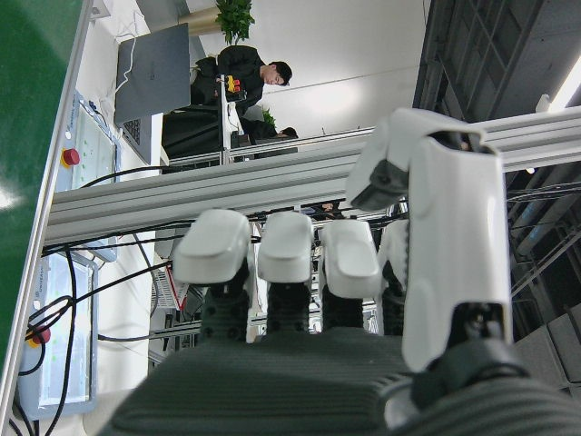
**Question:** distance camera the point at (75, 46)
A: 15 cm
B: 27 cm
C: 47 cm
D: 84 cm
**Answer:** C

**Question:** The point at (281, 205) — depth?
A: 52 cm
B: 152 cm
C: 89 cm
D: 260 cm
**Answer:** A

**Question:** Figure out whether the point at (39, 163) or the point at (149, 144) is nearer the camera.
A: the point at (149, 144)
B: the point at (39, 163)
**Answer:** B

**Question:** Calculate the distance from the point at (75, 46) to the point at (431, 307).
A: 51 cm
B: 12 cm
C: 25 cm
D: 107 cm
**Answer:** A

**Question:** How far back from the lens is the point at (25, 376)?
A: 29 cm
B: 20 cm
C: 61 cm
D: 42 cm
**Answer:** C

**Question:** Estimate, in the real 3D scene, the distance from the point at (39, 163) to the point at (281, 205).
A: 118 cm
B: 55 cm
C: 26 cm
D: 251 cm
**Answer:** C

